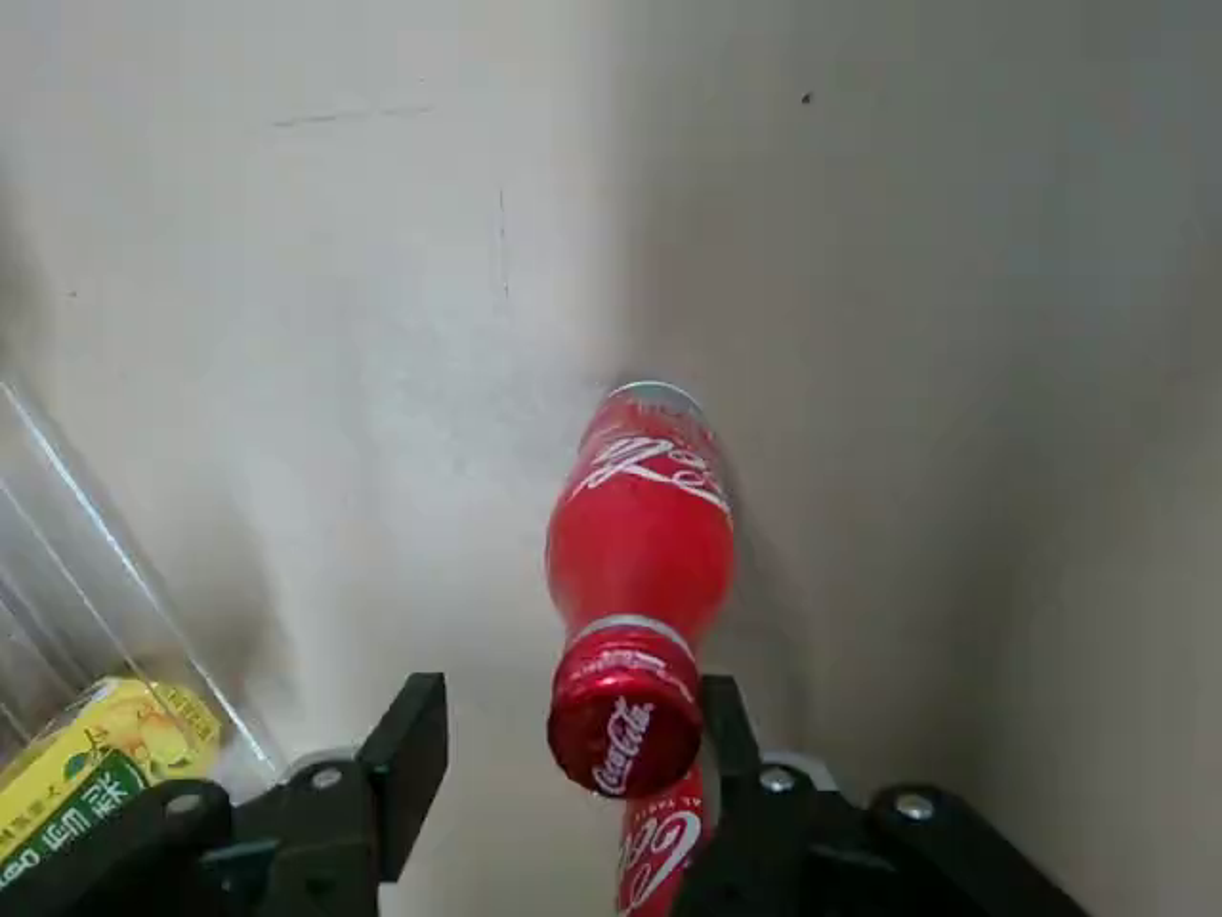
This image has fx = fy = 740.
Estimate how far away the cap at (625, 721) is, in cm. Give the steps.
True size ~ 3.1 cm
Edges: (625, 625), (625, 797)
Size in pixels = 797 - 625 = 172 px
Distance from the camera = focal length * true size / size in pixels = 740 * 3.1 / 172 = 13.3 cm
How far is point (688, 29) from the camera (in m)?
0.256
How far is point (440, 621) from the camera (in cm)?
34.1
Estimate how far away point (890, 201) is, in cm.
26.9
